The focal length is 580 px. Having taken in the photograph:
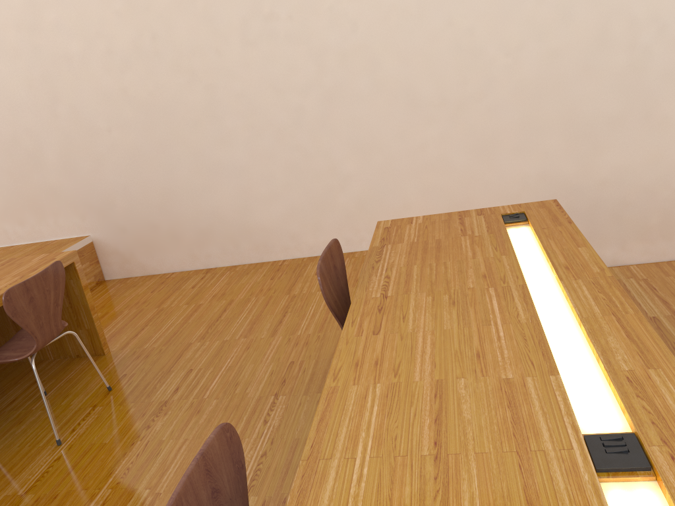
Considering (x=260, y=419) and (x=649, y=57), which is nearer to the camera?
(x=260, y=419)

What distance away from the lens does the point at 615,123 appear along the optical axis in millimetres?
3619

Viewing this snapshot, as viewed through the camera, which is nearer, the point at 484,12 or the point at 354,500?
the point at 354,500

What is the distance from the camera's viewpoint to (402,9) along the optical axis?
3.59 meters

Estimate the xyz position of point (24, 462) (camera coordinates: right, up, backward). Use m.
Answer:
(-1.27, -0.85, -2.37)

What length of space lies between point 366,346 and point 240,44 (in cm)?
289

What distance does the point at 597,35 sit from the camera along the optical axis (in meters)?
3.47

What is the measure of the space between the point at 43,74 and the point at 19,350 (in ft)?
7.84

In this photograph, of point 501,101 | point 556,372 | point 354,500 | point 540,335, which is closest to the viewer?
point 354,500

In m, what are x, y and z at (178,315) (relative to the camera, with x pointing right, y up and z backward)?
(-0.98, -0.38, -3.60)

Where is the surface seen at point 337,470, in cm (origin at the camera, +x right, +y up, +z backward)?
(0, -40, -108)

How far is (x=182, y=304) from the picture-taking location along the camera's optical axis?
3.77m

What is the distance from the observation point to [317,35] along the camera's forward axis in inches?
146

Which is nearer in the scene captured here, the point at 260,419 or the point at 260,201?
the point at 260,419

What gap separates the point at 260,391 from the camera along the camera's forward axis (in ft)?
8.44

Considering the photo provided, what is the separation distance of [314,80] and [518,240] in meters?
2.17

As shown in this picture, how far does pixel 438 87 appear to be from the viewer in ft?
12.2

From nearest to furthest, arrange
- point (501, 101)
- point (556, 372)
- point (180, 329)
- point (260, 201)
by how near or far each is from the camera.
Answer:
point (556, 372) < point (180, 329) < point (501, 101) < point (260, 201)

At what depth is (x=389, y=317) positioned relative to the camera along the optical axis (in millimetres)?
1652

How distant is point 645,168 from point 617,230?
0.43 meters

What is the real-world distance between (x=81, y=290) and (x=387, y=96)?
2.18 meters

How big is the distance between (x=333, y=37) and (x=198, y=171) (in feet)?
4.35

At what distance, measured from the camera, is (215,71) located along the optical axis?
153 inches
